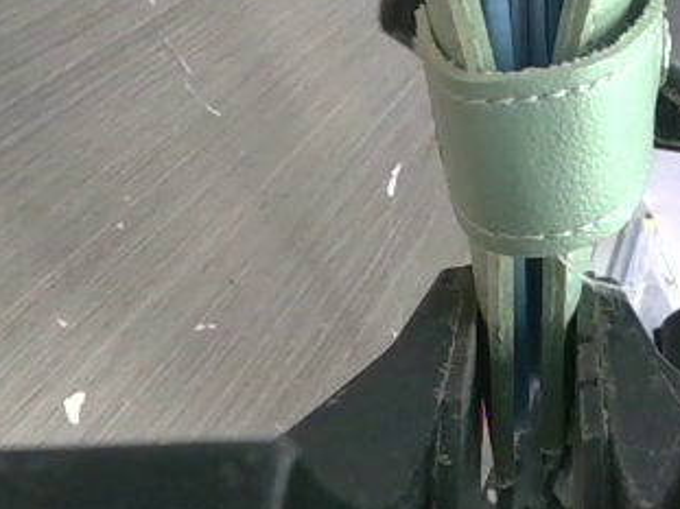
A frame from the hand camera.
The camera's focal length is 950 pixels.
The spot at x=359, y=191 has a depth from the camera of 486 mm.
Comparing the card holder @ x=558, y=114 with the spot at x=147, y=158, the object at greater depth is the spot at x=147, y=158.
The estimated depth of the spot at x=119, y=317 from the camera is 355 mm.
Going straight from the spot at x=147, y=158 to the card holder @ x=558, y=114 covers 304 mm.
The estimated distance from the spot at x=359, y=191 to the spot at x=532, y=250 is 381 mm.
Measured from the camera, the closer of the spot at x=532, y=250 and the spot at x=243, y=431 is the spot at x=532, y=250.
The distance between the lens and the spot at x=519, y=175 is 99 mm.
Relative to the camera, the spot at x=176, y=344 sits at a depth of 371 mm.
